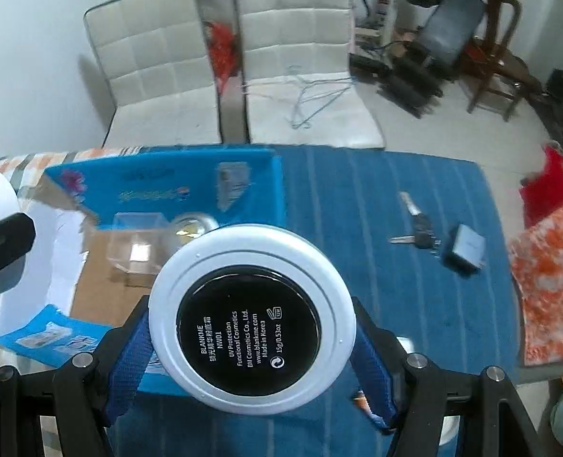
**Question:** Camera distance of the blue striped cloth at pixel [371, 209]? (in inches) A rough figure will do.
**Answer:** 16

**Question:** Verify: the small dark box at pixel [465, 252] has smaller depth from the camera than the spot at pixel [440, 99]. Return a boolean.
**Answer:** true

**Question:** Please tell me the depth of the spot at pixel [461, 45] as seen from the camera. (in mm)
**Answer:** 1220

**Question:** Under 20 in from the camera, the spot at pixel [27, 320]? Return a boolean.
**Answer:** true

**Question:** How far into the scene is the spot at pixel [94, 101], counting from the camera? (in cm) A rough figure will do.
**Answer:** 99

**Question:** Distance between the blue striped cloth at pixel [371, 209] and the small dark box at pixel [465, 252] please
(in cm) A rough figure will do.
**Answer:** 16

